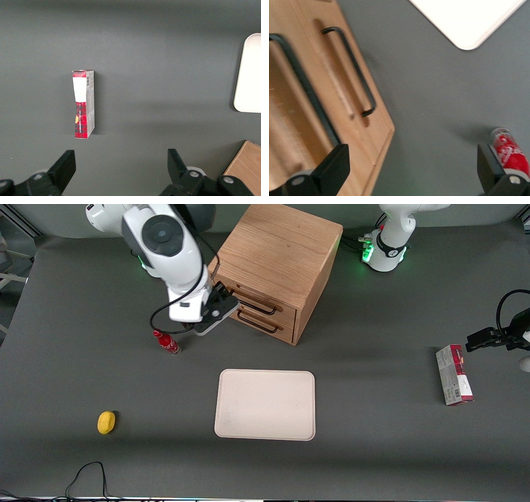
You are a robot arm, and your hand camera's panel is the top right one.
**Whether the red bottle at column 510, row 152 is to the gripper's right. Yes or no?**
yes

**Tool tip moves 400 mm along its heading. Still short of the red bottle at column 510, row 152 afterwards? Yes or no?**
no

